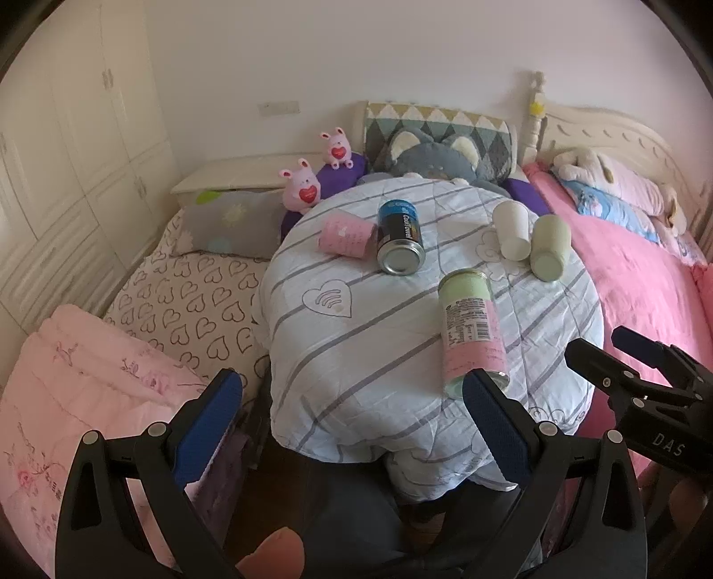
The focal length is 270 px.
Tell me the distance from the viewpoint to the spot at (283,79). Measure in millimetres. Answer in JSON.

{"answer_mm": 1093}

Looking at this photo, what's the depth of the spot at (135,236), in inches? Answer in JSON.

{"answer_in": 54.6}

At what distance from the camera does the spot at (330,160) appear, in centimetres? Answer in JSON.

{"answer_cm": 97.5}

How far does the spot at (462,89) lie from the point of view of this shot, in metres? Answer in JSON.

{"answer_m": 0.942}

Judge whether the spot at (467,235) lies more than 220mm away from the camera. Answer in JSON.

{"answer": true}

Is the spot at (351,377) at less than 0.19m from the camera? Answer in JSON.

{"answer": false}

